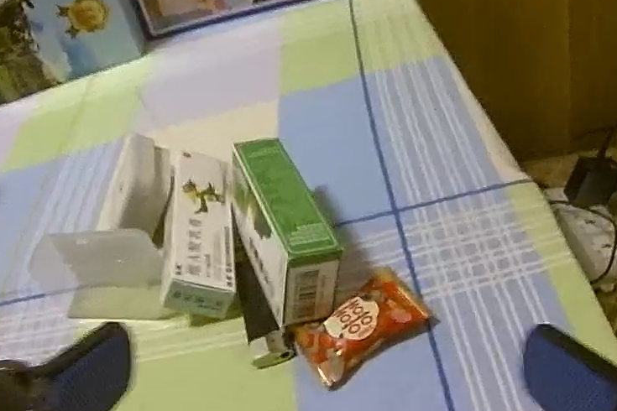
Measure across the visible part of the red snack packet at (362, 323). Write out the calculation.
Actual span ≈ 6.5 cm
Edges: (309, 361), (409, 291)
Span in pixels = sqrt((409 - 309)^2 + (361 - 291)^2) = 122 px
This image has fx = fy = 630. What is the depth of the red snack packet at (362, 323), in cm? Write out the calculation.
Distance = focal length * actual span / span in pixels = 630 * 6.5 / 122 = 33.6 cm
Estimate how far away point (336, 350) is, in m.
0.314
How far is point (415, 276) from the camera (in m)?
0.359
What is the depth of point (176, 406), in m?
0.323
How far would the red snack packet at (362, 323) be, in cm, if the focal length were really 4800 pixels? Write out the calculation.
Distance = focal length * actual span / span in pixels = 4800 * 6.5 / 122 = 255.7 cm
